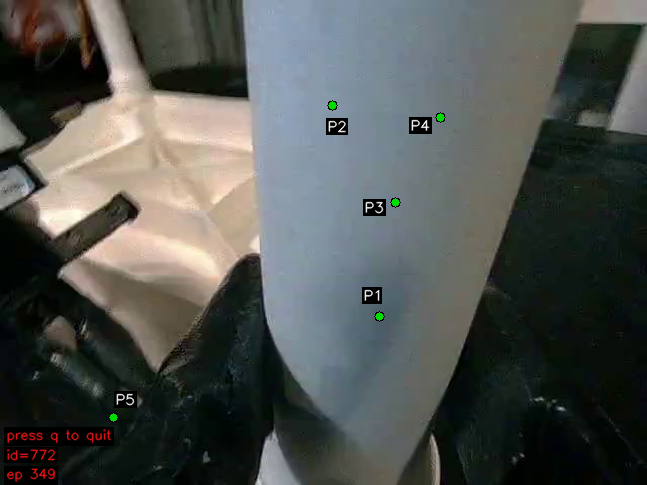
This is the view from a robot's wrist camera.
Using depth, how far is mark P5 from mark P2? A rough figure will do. 7 inches
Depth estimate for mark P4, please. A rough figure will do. 2 inches
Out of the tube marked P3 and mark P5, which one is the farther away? Mark P5
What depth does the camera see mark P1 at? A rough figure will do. 2 inches
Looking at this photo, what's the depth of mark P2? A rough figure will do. 2 inches
